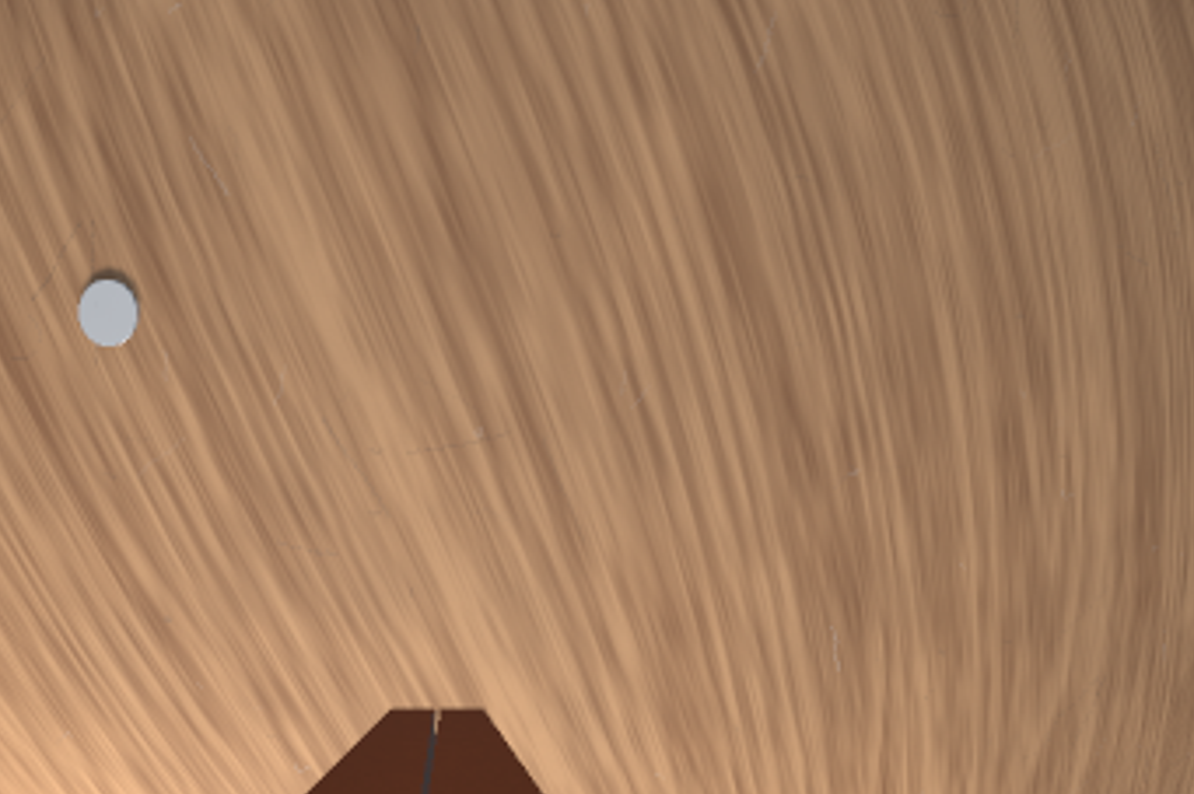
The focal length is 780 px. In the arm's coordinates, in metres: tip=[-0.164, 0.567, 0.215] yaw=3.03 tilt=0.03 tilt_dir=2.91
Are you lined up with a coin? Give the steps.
Coin: at (110, 313)
Where the gripper would land: (465, 398)
Gap right in the image ≈ -0.124 m
Gap up in the image ≈ 0.036 m
Image right, in the arm's axes = (cos(yaw), sin(yaw)) = (cos(3.03), sin(3.03)) = (-0.994, 0.111)
Image up, in the arm's axes = (-sin(yaw), cos(yaw)) = (-0.111, -0.994)
Move = gap right · image right + gap up · image up = -0.124 · (-0.994, 0.111) + 0.036 · (-0.111, -0.994) = (0.119, -0.050) m
Goal = tip + move = (-0.164, 0.567) + (0.119, -0.050) = (-0.045, 0.517) m
Distance to move = √(0.119² + (-0.050)²) = 0.129 m
Lined up (within 0.02 m)? 0.129 ≥ 0.02, so no
